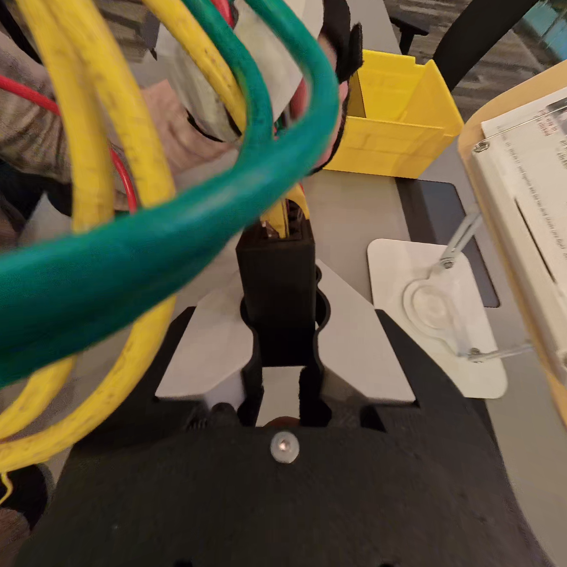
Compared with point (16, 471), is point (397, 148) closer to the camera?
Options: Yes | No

No

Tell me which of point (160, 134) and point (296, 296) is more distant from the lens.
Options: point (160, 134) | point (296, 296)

point (160, 134)

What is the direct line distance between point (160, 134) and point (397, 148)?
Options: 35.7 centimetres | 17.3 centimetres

35.7 centimetres

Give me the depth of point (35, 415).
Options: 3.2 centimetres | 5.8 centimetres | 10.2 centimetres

5.8 centimetres

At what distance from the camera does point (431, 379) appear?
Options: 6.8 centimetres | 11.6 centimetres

6.8 centimetres

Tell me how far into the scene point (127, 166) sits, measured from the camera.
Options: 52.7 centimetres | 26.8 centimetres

26.8 centimetres

